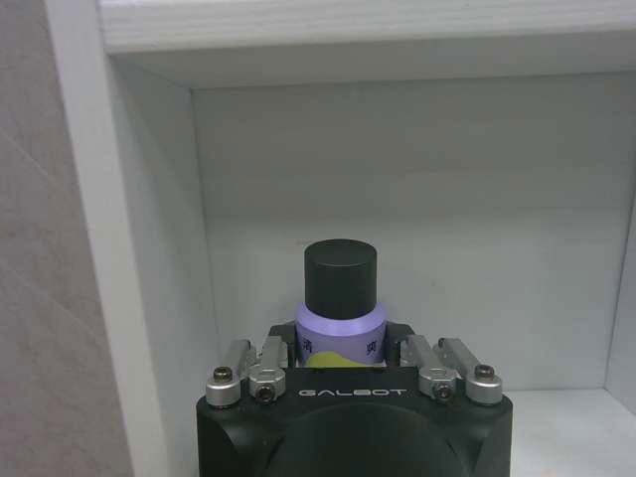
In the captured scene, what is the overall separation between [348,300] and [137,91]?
121 millimetres

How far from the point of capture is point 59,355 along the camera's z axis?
0.257m

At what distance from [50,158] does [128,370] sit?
0.501ft

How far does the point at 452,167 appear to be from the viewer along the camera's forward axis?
0.215 m

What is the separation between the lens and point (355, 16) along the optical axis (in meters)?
0.125

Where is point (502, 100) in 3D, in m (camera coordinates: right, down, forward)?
(0.099, -0.076, 0.207)

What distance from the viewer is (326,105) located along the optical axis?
0.681 feet

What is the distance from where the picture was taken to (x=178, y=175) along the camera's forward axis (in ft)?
0.609

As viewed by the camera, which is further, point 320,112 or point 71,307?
point 71,307

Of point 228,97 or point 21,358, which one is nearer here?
point 228,97

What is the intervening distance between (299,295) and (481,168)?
126 mm

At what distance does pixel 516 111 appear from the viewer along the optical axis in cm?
20.8

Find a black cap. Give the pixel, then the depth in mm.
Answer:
(340, 308), 179 mm

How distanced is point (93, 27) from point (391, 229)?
0.533 feet

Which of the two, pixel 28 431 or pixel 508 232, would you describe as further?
pixel 28 431

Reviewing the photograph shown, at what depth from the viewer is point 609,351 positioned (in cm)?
23.7

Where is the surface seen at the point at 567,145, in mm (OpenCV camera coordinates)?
(138, -53, 212)

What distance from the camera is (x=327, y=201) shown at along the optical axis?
21.9cm
